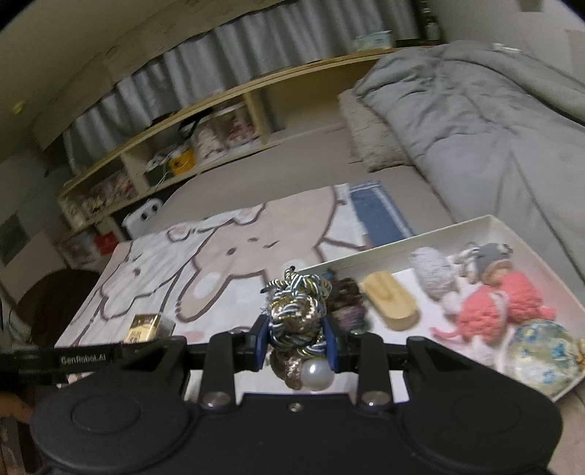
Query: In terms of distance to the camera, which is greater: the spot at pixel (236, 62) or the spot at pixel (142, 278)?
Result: The spot at pixel (236, 62).
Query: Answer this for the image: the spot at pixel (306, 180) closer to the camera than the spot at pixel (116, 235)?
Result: Yep.
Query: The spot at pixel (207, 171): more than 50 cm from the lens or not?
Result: Yep.
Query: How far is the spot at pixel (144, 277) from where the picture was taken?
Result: 57.2 cm.
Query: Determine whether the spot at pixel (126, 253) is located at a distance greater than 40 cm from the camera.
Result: Yep.
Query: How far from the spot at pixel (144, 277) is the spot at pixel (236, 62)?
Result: 115.5 cm.
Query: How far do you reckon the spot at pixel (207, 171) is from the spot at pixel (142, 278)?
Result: 72.6 cm.
